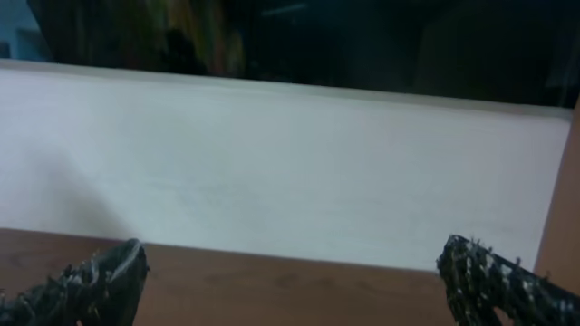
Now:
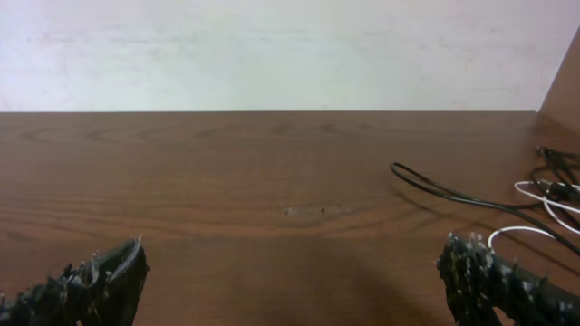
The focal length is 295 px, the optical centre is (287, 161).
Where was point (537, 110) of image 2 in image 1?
hidden
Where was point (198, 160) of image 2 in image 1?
[206, 312]
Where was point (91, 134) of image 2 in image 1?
hidden
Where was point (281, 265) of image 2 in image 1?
out of view
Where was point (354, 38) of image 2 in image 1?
[356, 203]
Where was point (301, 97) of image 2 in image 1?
[306, 247]
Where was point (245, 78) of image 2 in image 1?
[258, 226]
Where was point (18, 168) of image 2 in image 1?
hidden
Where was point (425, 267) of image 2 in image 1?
out of view
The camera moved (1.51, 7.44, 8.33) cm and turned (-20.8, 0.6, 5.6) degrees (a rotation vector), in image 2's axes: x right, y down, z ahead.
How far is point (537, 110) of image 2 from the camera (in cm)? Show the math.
Same point in image 1: hidden, so can't triangulate
Depth by eye ≈ 62.5 cm
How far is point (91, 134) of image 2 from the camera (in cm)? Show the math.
Same point in image 1: hidden, so can't triangulate
Depth by eye ≈ 52.4 cm
